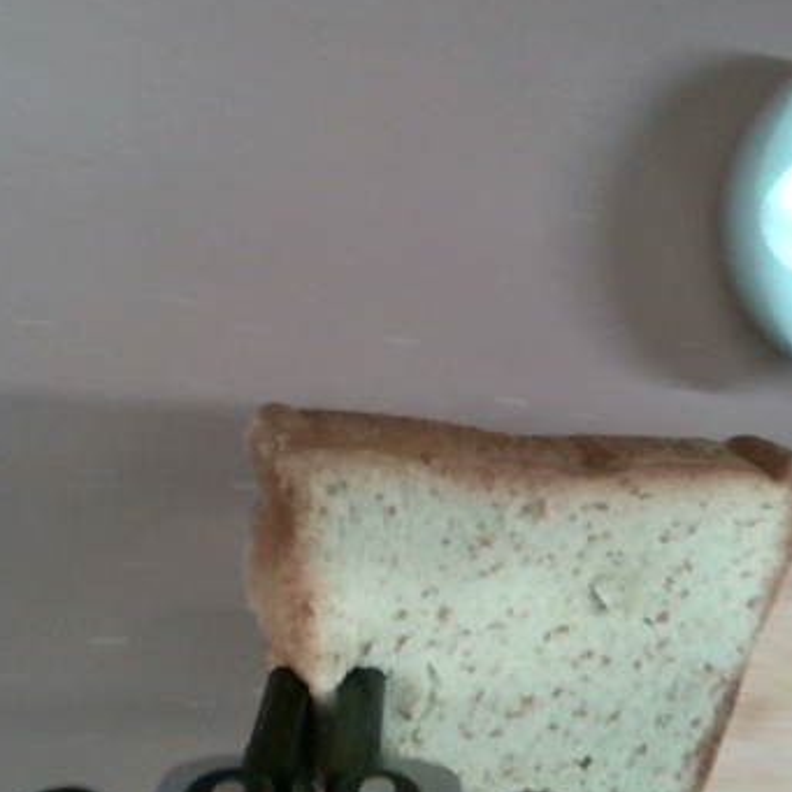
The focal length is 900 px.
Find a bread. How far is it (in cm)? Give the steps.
Position in the image: (556, 598)
Edges: (256, 616), (748, 648)
Size in pixels = √((748 - 256)² + (648 - 616)²) = 493 px
Real size ≈ 9.3 cm
Distance from the camera = focal length × real size / size in pixels = 900 × 9.3 / 493 = 17.0 cm
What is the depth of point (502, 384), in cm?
31.4
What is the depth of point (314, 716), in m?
0.15
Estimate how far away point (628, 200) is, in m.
0.31
